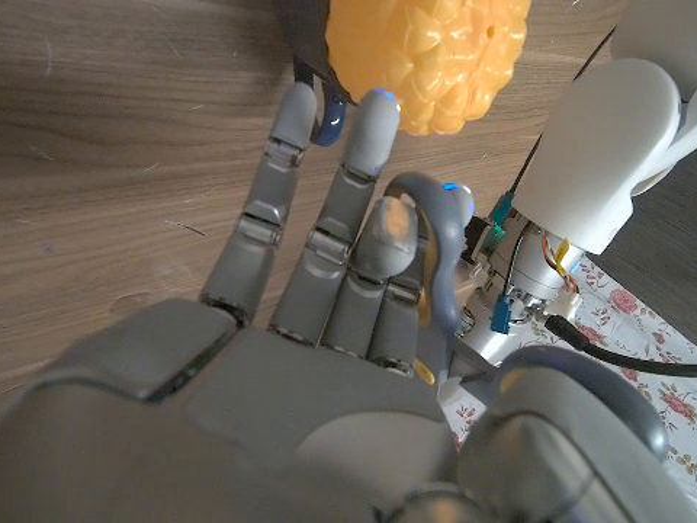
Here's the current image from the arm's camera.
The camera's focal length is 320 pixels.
> am i right that the spot at pixel x=204, y=112 is further from camera than the spot at pixel x=686, y=211
Return a boolean.
false
> How far is the spot at pixel x=520, y=105 from the spot at pixel x=164, y=285? Roughly is fine.
about 51 cm
> What's the camera's distance to the spot at pixel x=116, y=159? Roughly is fine.
about 26 cm
> If I'm looking through this camera, how far away is the spot at pixel x=633, y=323? Roughly is fine.
about 97 cm
> Along the optical axis, what's the offset from the spot at pixel x=520, y=105 to the spot at pixel x=696, y=467? Roughly is fine.
about 23 cm
